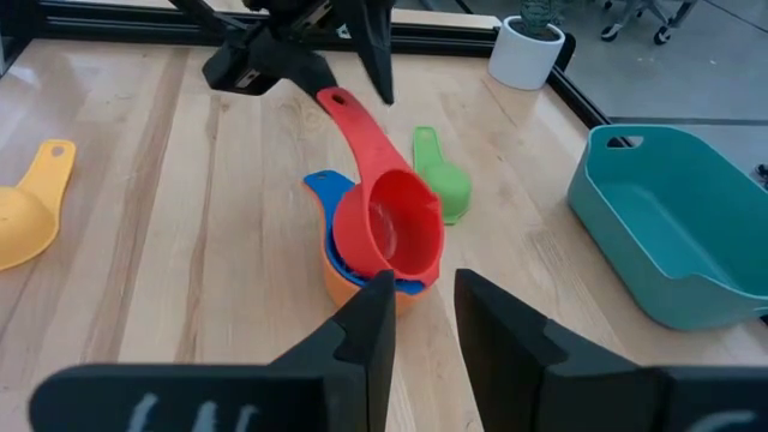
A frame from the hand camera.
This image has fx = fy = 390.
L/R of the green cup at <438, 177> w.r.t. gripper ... right
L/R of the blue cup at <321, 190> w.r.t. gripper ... left
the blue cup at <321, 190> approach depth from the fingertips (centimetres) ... 19.1
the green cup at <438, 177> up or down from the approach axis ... down
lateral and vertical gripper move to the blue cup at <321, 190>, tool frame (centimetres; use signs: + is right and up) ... (-6.0, -2.9)
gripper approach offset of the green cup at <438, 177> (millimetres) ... 269
